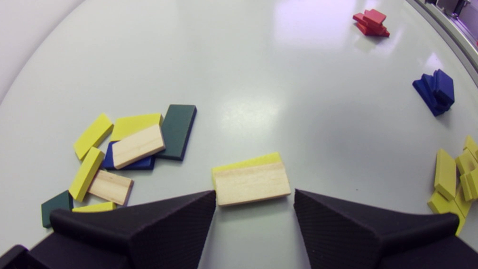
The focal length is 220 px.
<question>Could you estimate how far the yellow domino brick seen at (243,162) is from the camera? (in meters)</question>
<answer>Somewhere near 0.124 meters.</answer>
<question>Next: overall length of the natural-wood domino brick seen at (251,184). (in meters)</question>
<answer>That's around 0.042 meters.</answer>
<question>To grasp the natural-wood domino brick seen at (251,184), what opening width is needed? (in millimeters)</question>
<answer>It measures about 20 millimeters.</answer>
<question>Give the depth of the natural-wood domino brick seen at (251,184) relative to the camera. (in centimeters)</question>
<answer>It's roughly 11.9 centimeters from the lens.</answer>
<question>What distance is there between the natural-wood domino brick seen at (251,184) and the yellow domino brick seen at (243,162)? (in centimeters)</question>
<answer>approx 1.4 centimeters</answer>
